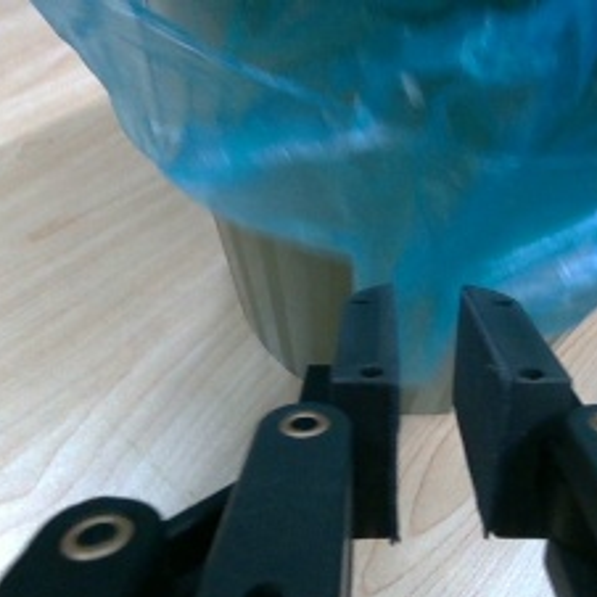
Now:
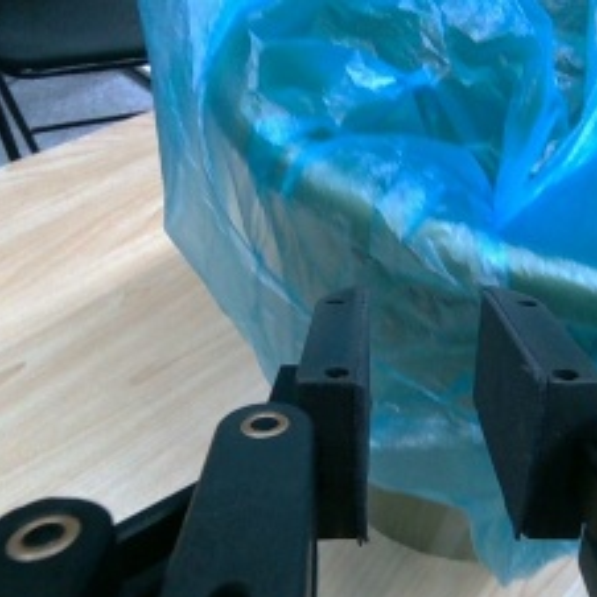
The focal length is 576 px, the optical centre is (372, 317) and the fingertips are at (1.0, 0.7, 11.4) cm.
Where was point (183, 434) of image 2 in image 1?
[91, 292]
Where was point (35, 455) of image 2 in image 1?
out of view
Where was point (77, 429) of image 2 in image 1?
out of view
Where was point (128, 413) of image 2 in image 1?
[25, 271]
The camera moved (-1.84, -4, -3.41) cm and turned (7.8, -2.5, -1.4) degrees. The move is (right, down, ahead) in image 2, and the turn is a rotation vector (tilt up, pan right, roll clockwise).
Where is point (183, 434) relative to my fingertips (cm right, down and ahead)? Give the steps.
In image 1: (91, 292)
Lens distortion: small
Without the rotation = (91, 292) rotated by (-7.8, 2.5, 1.4) degrees = (121, 364)
Parallax in y = 364 - 434 = -70 px
Pixels from centre = 364 - 317 = 47 px
Depth = (focal length × move down - pixels from centre × move ahead) / parallax = (576 × (-4) - 47 × (-3.41)) / (-70) = (-2304 - (-160.27)) / (-70) = -2143.73 / (-70) = 30.6 cm
Right of the camera = (x - centre x) × depth / focal length = (183 - 372) × 30.6 / 576 = -10.0 cm
Down from the camera = (y - centre y) × depth / focal length = (434 - 317) × 30.6 / 576 = 6.2 cm
Offset = (right, down, depth) - fingertips = (-10.0, 6.2, 30.6) - (1.0, 0.7, 11.4) = (-11.0, 5.5, 19.2) cm
If I closed now, would that point be between the fingertips? no
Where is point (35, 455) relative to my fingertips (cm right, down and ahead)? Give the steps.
In image 1: out of view, so can't triangulate
Depth by eye ≈ 28.6 cm
Right of the camera ≈ -16.9 cm
Down from the camera ≈ 6.9 cm
Offset = (right, down, depth) - fingertips = (-16.9, 6.9, 28.6) - (1.0, 0.7, 11.4) = (-17.9, 6.2, 17.2) cm
If I closed now, would that point be between the fingertips? no
